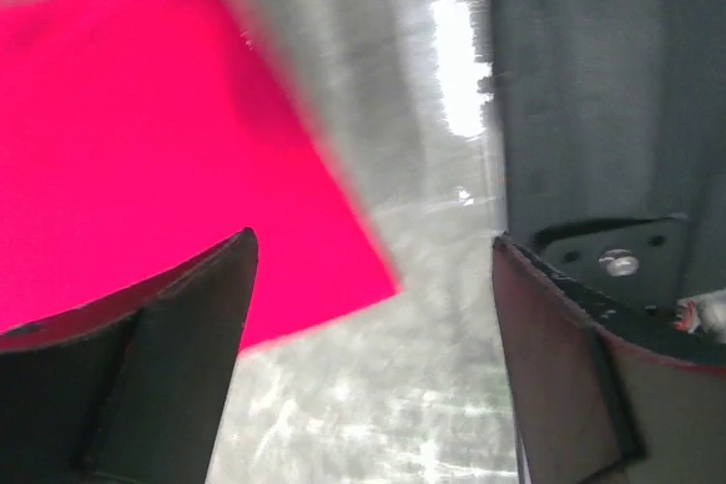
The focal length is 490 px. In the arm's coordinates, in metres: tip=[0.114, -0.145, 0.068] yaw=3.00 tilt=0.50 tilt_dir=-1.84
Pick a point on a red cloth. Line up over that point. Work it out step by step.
Red cloth: pixel (151, 135)
Where the gripper would land: (369, 174)
Offset right in the picture ~ -0.086 m
Offset up in the picture ~ 0.019 m
Picture right, in the arm's axes = (cos(yaw), sin(yaw)) = (cos(3.00), sin(3.00)) = (-0.990, 0.141)
Picture up, in the arm's axes = (-sin(yaw), cos(yaw)) = (-0.141, -0.990)
Move = offset right * picture right + offset up * picture up = -0.086 * (-0.990, 0.141) + 0.019 * (-0.141, -0.990) = (0.082, -0.031) m
Goal = tip + move = (0.114, -0.145) + (0.082, -0.031) = (0.196, -0.176) m
Length of the move = sqrt(0.082**2 + (-0.031)**2) = 0.088 m
Lined up already (within 0.02 m)? 0.088 >= 0.02, so no
